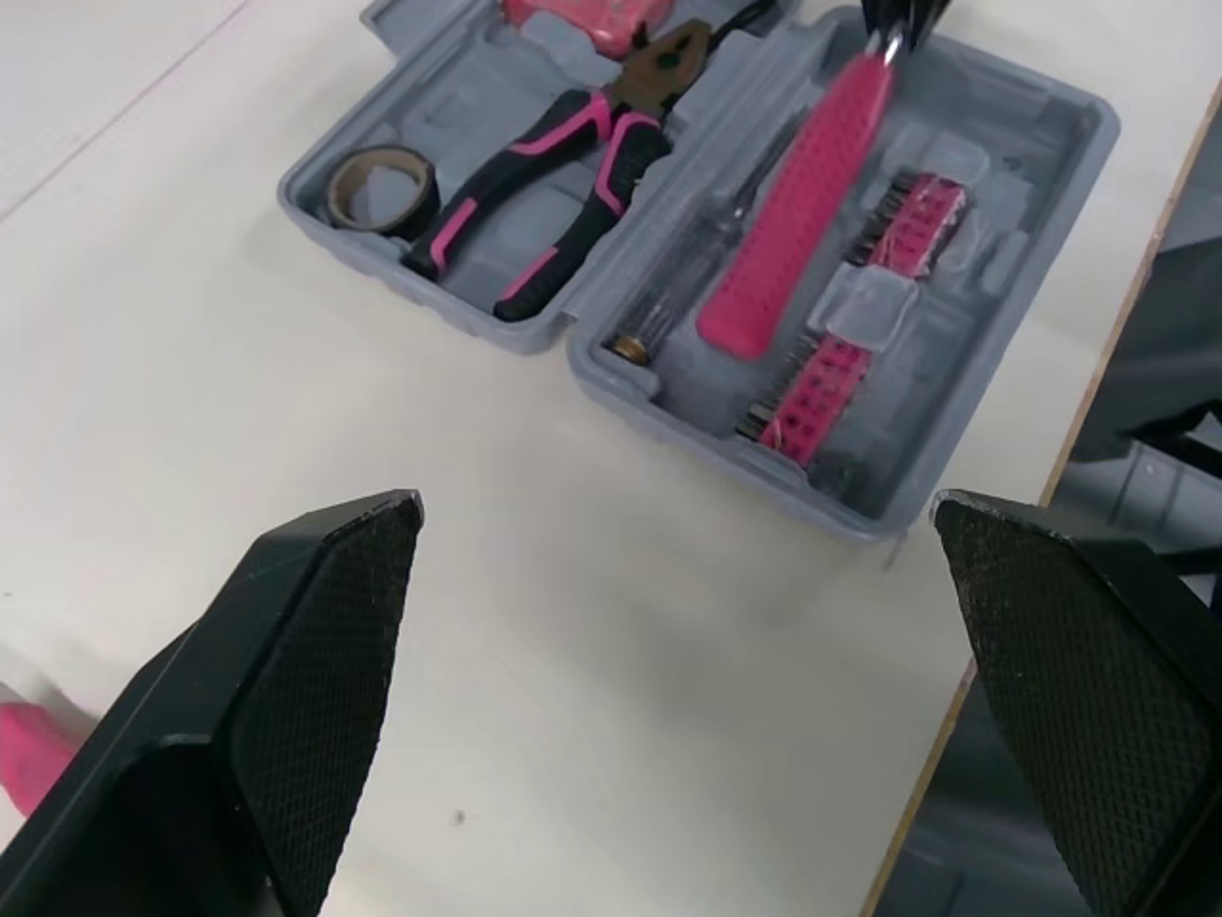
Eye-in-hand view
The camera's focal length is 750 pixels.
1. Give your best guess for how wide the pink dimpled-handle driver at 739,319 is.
0.023 m
